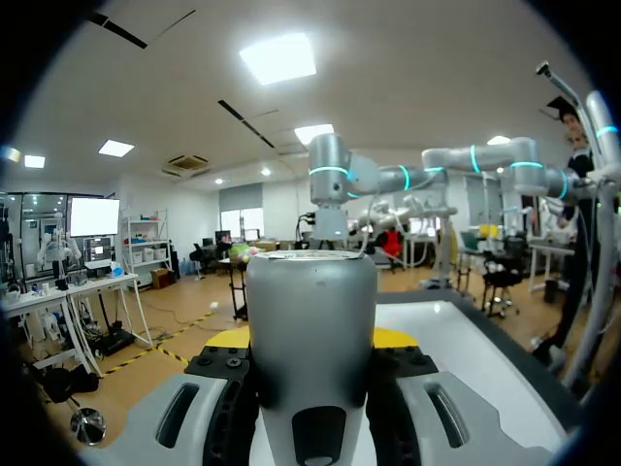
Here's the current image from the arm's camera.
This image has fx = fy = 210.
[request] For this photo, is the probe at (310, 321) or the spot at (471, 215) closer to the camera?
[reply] the probe at (310, 321)
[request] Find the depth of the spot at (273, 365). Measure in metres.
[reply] 0.07 metres
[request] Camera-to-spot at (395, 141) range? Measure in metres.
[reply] 3.32 metres
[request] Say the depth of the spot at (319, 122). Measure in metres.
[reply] 2.74 metres
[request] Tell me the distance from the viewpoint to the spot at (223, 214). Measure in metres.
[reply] 5.47 metres
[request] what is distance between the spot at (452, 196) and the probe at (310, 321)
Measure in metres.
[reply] 5.30 metres
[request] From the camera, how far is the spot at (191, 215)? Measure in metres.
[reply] 4.81 metres
